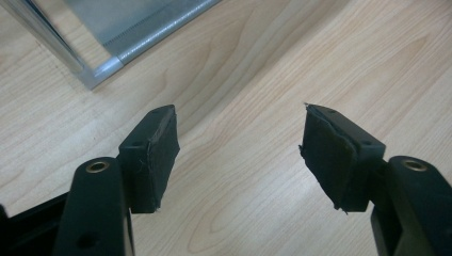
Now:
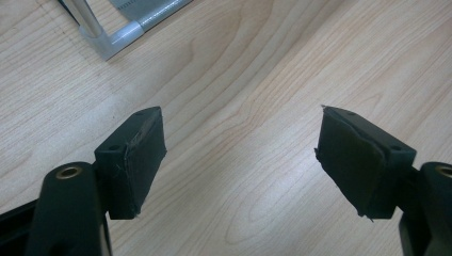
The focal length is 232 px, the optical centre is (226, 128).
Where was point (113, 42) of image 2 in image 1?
[95, 74]
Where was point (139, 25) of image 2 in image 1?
[118, 59]
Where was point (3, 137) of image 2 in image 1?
[1, 155]
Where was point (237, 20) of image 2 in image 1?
[206, 52]
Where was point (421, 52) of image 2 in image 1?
[380, 76]
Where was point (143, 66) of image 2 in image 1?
[122, 94]
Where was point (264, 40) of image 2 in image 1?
[231, 68]
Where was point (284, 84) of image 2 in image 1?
[247, 108]
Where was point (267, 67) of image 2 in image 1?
[232, 93]
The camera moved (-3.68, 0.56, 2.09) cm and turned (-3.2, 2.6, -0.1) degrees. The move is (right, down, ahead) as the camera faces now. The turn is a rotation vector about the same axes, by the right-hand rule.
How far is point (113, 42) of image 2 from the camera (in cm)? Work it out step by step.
Same point in image 1: (95, 74)
Lens distortion: small
Without the rotation = (95, 74) rotated by (3.2, -2.6, 0.1) degrees = (79, 58)
Parallax in x = 79 - 113 = -34 px
Pixels from centre = 79 - 226 = -147 px
Depth = (focal length · move right - pixels from centre · move ahead) / parallax = (232 · (-3.68) - (-147) · 2.09) / (-34) = (-853.76 - (-307.23)) / (-34) = -546.53 / (-34) = 16.1 cm
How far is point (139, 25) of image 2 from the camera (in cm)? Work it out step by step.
Same point in image 1: (118, 59)
Lens distortion: small
Without the rotation = (118, 59) rotated by (3.2, -2.6, 0.1) degrees = (103, 43)
Parallax in x = 103 - 139 = -36 px
Pixels from centre = 103 - 226 = -123 px
Depth = (focal length · move right - pixels from centre · move ahead) / parallax = (232 · (-3.68) - (-123) · 2.09) / (-36) = (-853.76 - (-257.07)) / (-36) = -596.69 / (-36) = 16.6 cm
